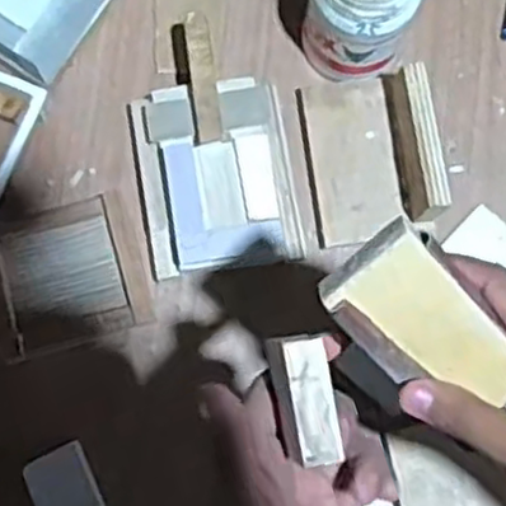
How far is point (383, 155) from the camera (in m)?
0.636
